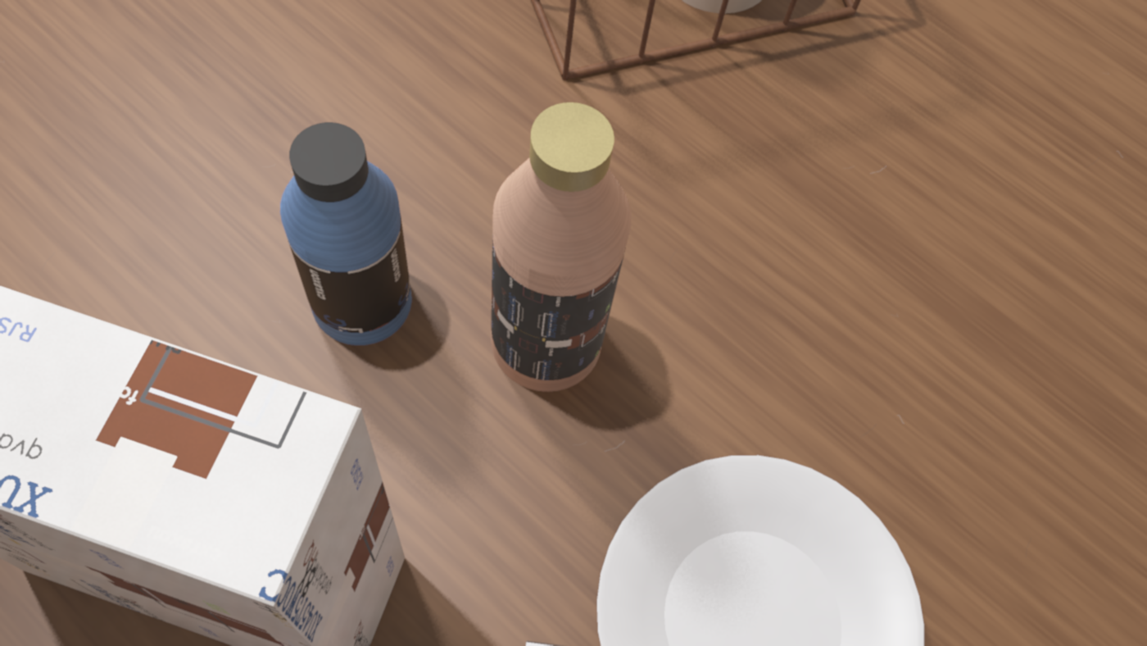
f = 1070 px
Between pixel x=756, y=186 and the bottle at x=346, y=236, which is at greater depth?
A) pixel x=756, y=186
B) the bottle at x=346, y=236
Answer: A
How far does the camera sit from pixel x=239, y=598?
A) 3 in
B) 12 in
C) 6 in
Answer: B
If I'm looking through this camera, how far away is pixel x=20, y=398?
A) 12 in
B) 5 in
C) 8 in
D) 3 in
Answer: A
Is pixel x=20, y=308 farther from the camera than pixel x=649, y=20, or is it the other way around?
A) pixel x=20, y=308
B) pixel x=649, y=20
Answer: B
